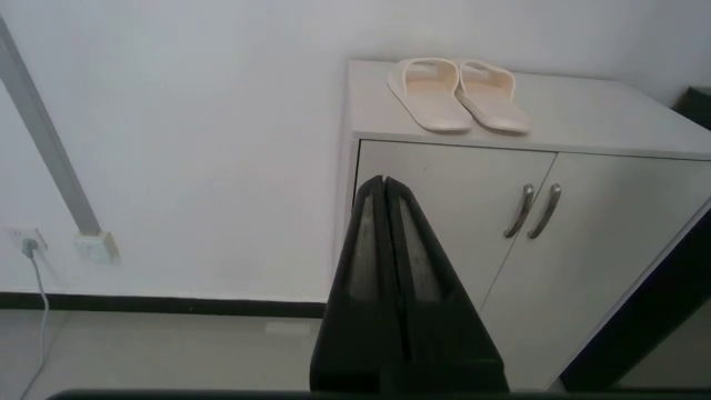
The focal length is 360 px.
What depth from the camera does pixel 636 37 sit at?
597 millimetres

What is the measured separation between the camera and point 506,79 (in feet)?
1.484

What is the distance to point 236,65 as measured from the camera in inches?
22.43

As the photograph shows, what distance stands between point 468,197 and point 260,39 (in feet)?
1.285

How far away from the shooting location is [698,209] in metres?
0.464

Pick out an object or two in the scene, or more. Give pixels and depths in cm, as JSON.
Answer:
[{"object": "cream slippers", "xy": [458, 93], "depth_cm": 43.8}]

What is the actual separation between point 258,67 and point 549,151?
17.33 inches

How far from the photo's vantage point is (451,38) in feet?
1.881

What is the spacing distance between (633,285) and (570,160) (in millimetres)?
282

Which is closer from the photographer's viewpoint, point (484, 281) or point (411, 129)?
point (411, 129)

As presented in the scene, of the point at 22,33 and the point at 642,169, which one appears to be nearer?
the point at 642,169

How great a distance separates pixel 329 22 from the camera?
1.794 feet

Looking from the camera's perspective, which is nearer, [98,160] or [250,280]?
[98,160]

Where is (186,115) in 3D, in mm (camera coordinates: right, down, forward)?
(-285, -149, 608)

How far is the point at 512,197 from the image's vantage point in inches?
17.00

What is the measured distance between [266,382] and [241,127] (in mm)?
561

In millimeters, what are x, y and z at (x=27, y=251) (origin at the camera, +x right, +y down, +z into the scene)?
(-687, 103, 747)

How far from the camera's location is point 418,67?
1.443ft
